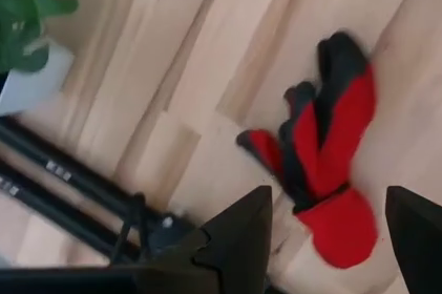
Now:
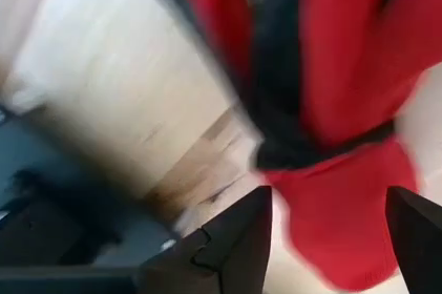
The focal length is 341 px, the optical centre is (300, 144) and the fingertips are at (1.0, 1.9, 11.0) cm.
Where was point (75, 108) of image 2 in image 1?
[202, 212]
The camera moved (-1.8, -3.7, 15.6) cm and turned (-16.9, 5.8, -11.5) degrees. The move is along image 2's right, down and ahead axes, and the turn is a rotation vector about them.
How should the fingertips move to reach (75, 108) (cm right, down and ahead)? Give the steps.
Same point in image 1: (202, 212)
Lens distortion: small
Without the rotation = (202, 212) rotated by (16.9, -5.8, 11.5) degrees = (162, 87)
Parallax in x = 162 − 75 = 87 px
Pixels from centre = 162 − 300 = -138 px
Depth = (focal length × move right − pixels from centre × move ahead) ÷ parallax = (341 × (-1.8) − (-138) × 15.6) ÷ 87 = (-613.8 − (-2152.8)) ÷ 87 = 1539 ÷ 87 = 17.7 cm
Right of the camera ≈ -11.9 cm
Down from the camera ≈ -1.9 cm
From the fingertips = (right, down, depth) − fingertips = (-11.9, -1.9, 17.7) − (1.0, 1.9, 11.0) = (-12.9, -3.8, 6.7) cm
Between the fingers? no
